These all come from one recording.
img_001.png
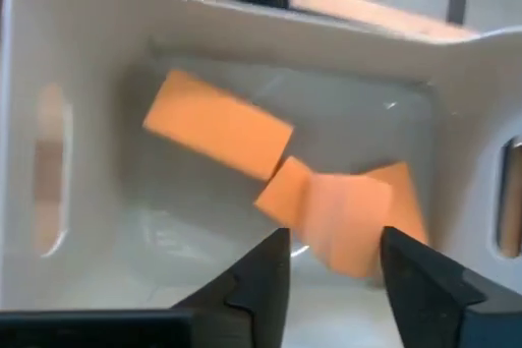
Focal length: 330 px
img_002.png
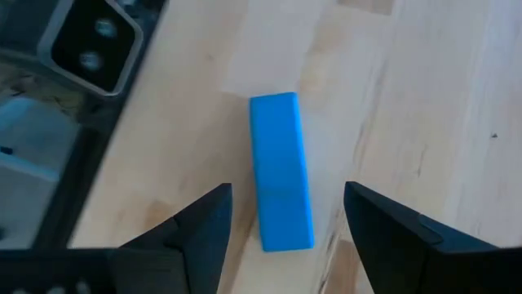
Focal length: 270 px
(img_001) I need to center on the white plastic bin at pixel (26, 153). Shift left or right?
Left
